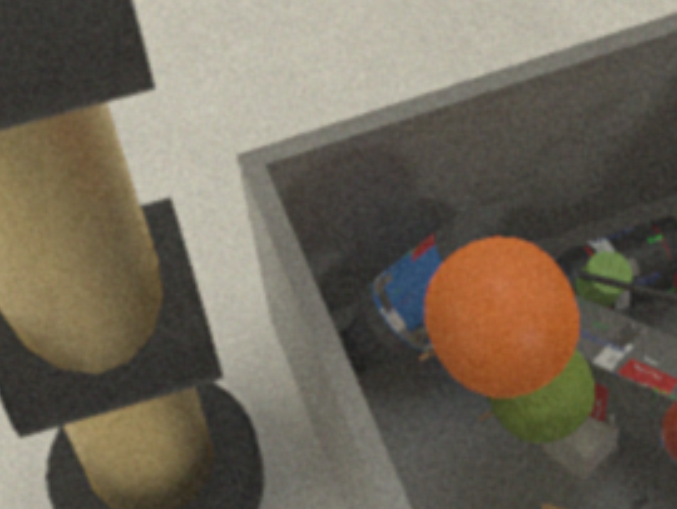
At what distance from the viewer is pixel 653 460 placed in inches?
36.63

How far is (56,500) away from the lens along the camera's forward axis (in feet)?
2.982

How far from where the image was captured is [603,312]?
36.00 inches

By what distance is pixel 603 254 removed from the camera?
36.50 inches

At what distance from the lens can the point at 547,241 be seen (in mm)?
1021

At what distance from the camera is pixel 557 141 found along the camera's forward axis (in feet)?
3.084

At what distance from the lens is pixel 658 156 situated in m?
0.991

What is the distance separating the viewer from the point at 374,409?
0.962 meters
